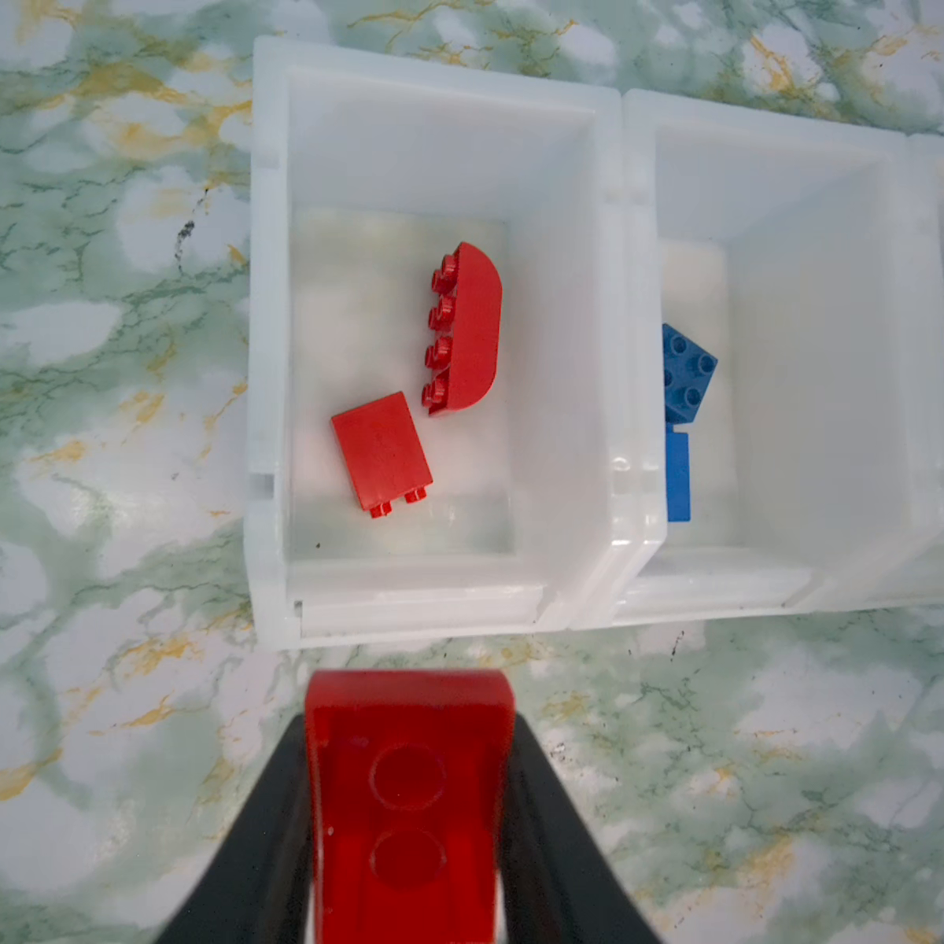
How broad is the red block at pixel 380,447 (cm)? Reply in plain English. The real-world width of the red block at pixel 380,447 is close to 3.1 cm.
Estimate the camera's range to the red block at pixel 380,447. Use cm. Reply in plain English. Measured from the camera, the red block at pixel 380,447 is 21.5 cm away.
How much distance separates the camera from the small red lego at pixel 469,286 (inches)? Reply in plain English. The camera is separated from the small red lego at pixel 469,286 by 8.2 in.
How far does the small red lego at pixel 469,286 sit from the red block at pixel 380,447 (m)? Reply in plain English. A string stretched from the red block at pixel 380,447 to the small red lego at pixel 469,286 would measure 0.069 m.
